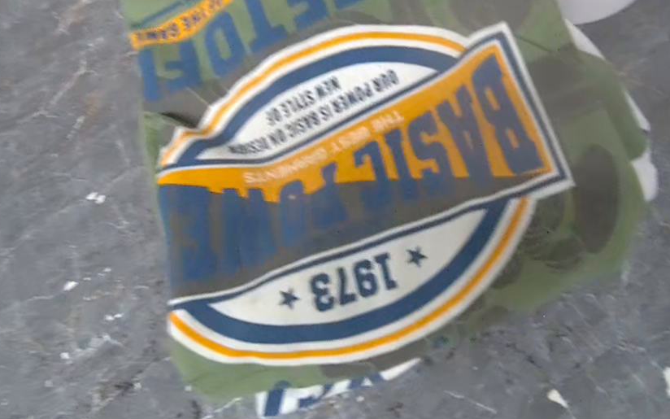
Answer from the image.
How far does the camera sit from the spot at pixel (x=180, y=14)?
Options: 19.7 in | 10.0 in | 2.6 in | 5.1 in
10.0 in
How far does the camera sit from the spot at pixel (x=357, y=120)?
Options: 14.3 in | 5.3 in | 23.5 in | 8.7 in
8.7 in
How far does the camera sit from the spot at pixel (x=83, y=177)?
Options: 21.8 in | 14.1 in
14.1 in
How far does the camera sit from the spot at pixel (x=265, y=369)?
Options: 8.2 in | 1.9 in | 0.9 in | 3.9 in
8.2 in
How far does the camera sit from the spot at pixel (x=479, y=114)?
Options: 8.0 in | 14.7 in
8.0 in
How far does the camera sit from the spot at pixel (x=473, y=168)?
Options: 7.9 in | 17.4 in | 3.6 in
7.9 in
